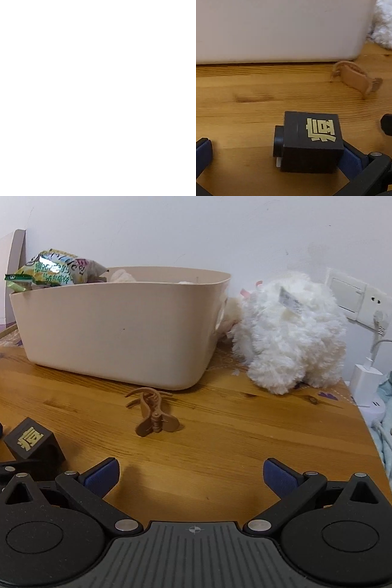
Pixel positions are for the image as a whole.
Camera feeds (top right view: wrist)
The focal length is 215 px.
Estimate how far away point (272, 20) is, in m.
0.20
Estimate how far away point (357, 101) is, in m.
0.22
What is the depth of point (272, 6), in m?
0.19
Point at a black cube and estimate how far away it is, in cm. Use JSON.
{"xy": [311, 142], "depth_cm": 12.5}
